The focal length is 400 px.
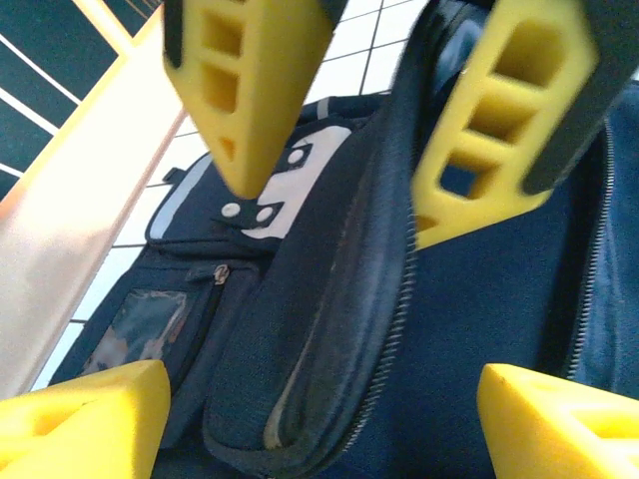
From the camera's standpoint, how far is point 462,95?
0.076 metres

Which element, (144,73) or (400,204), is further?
(144,73)

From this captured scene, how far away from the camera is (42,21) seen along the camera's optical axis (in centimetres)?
47.9

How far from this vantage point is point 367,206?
8.2 centimetres

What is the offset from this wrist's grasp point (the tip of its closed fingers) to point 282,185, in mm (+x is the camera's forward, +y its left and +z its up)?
(206, 28, 77)

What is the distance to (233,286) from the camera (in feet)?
0.845

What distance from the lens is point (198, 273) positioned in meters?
0.281

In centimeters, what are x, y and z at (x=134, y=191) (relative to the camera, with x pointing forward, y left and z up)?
(56.5, 26.4, 7.3)

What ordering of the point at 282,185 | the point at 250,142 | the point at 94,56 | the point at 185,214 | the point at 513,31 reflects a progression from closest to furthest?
the point at 513,31 → the point at 250,142 → the point at 282,185 → the point at 185,214 → the point at 94,56

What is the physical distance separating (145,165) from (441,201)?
59.2 centimetres

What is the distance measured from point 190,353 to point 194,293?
4.9 centimetres

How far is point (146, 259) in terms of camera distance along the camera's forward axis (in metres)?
0.326

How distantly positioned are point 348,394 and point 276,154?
0.230 feet

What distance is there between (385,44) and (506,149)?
1.630 ft

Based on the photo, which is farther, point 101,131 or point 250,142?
point 101,131

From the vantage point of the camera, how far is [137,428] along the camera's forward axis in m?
0.080

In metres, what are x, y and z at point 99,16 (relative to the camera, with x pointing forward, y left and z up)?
(0.546, 0.305, 0.314)

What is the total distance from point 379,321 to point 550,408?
0.110ft

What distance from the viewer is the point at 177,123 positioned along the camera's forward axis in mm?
635

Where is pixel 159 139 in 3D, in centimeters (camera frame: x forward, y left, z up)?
(62.2, 25.0, 16.2)

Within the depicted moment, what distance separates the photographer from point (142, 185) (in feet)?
1.856

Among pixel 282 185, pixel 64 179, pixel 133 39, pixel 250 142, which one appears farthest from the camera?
pixel 133 39

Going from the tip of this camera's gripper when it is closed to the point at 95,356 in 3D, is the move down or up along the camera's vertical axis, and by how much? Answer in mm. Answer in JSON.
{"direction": "down", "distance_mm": 49}

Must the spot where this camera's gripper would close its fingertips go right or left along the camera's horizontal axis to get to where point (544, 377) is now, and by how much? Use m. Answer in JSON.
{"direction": "right", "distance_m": 0.046}

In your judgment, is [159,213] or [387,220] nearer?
[387,220]

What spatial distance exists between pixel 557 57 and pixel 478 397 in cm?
7.7

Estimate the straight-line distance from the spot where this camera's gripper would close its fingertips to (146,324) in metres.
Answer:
0.224
